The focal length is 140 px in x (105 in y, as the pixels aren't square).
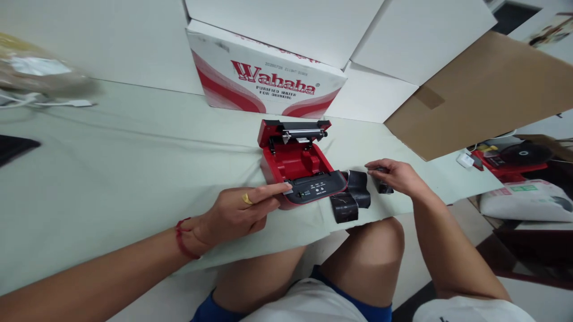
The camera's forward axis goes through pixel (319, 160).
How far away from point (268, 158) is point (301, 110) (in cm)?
29.8

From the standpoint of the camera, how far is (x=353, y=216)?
0.32 m

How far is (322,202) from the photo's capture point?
325 millimetres

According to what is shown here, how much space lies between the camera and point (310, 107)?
0.45 metres

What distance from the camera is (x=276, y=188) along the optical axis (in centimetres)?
18.7

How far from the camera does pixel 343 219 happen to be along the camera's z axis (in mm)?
312

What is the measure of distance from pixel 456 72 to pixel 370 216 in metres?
0.68

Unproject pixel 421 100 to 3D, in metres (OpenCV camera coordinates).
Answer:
(0.396, -0.311, 0.550)

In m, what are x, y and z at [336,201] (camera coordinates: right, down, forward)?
(0.038, 0.122, 0.325)

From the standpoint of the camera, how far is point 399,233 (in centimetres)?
34.7

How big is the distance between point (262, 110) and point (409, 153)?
0.63 m

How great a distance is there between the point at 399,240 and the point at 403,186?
19.5 cm

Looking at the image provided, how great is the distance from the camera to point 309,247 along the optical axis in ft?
2.23

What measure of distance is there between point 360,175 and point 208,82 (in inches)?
18.28

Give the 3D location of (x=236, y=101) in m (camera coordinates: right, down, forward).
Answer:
(-0.221, -0.211, 0.378)

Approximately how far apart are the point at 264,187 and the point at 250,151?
0.19 m

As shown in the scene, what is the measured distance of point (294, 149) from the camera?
32.8 centimetres

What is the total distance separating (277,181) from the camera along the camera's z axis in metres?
0.23
